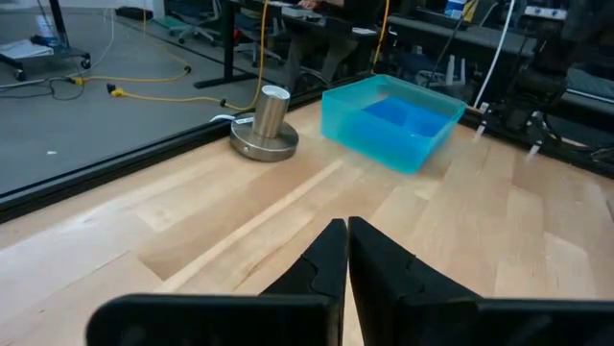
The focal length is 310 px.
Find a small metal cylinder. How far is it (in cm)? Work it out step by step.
Pixel: (273, 100)
Edges: (263, 135), (277, 86)
Span in the image = √((277 − 263)² + (135 − 86)²) = 51 px
Actual span ≈ 6.8 cm
Distance = focal length × actual span ÷ span in the image = 310 × 6.8 ÷ 51 = 41.3 cm
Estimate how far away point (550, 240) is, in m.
0.388
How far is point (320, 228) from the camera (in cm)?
33.5
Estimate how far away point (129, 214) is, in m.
0.301
